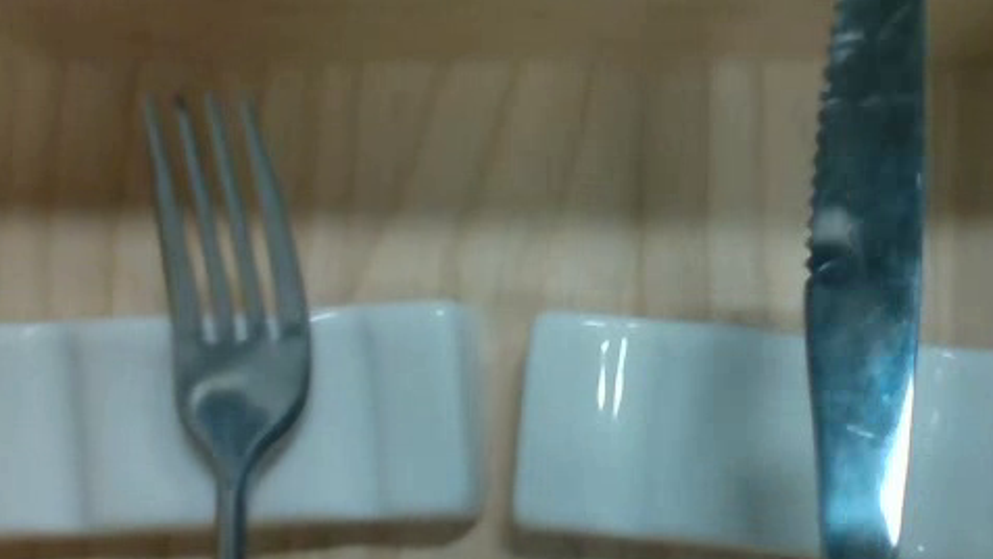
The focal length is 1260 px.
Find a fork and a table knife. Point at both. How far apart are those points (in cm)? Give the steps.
Fork: pixel (226, 372), depth ≈ 26.1 cm
Table knife: pixel (866, 259), depth ≈ 17.1 cm
Offset across the image ≈ 11.7 cm
Depth offset = 26.1 - 17.1 = 9.0 cm
Distance = √(offset across the image² + depth offset²) = √(11.7² + 9.0²) = 14.8 cm
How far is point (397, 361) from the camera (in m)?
0.263
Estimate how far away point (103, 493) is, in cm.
26.1
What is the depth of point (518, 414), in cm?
27.1
